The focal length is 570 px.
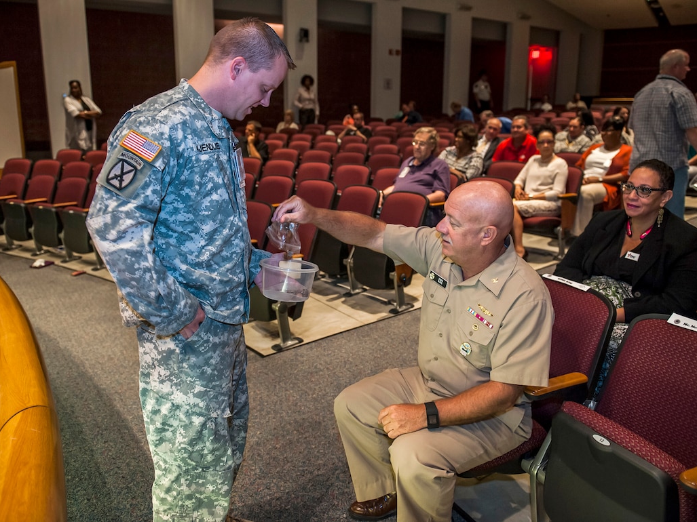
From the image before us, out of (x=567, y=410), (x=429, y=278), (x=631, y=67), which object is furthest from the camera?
(x=631, y=67)

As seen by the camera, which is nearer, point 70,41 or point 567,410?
point 567,410

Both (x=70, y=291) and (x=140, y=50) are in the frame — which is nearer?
(x=70, y=291)

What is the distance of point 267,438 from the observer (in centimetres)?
237

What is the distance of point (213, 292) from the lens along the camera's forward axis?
1424 mm

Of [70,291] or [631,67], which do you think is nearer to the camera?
[70,291]

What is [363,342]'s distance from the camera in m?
3.31

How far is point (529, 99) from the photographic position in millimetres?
19929

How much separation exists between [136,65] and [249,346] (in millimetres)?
10778

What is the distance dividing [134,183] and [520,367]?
3.56 feet

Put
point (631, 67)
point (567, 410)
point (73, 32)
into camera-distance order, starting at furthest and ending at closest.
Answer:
point (631, 67) > point (73, 32) > point (567, 410)

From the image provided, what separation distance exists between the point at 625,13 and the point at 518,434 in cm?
1866

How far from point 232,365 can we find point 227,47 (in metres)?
0.82

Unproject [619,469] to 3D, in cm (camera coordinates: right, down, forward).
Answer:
(62, 48, 130)

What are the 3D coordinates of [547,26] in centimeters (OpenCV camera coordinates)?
(608, -716, 1734)

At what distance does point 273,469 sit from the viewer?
2174 mm

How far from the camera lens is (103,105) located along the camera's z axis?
12.0 metres

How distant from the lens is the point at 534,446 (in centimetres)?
175

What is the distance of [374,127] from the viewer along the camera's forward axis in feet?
35.3

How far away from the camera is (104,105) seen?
39.3 ft

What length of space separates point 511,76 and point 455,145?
1230 centimetres

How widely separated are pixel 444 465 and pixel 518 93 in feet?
56.5

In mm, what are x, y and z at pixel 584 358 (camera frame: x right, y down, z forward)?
(753, 313, 1808)
